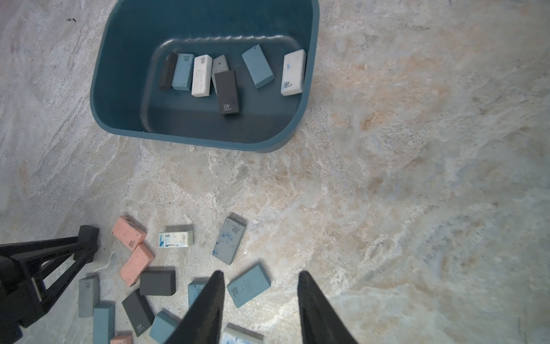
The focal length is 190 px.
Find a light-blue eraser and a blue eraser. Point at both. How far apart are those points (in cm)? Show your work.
Light-blue eraser: at (184, 66), depth ≈ 25.8 cm
Blue eraser: at (256, 63), depth ≈ 23.5 cm
Difference across the image ≈ 9.8 cm
Depth difference = 25.8 − 23.5 = 2.3 cm
Total distance = √(difference across the image² + depth difference²) = √(9.8² + 2.3²) = 10.1 cm
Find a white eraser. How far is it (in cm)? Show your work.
Pixel: (295, 59)
Edges: (291, 95), (295, 51)
Size in pixels = √((295 − 291)² + (95 − 51)²) = 44 px
Real size ≈ 4.8 cm
Distance from the camera = focal length × real size ÷ size in pixels = 190 × 4.8 ÷ 44 = 20.7 cm
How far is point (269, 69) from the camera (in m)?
0.23
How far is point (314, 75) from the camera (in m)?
0.23
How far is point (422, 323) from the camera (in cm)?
17.9
